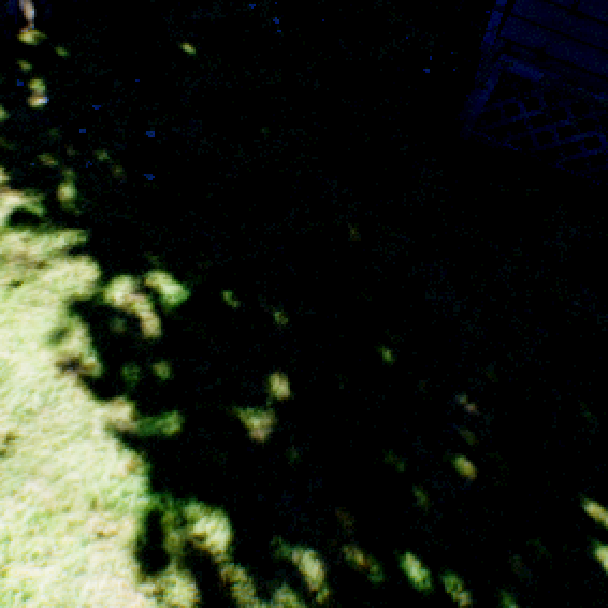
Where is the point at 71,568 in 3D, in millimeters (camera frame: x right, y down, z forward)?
(-1243, 1377, 3772)

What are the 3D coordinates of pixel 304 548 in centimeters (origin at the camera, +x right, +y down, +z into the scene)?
(-1, 140, 418)

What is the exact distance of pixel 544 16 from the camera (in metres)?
6.48

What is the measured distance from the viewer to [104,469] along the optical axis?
415 centimetres

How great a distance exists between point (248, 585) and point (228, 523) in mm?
355

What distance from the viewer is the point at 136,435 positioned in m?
4.34

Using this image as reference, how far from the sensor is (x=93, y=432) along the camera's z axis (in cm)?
427

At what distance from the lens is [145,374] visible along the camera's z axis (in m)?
4.62

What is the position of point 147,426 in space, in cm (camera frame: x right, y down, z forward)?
(-100, 75, 440)

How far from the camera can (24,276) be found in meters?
4.86

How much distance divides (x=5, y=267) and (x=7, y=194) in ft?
2.56

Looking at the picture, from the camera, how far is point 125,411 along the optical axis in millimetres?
4420

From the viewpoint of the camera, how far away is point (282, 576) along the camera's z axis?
4051mm

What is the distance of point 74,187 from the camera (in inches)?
218
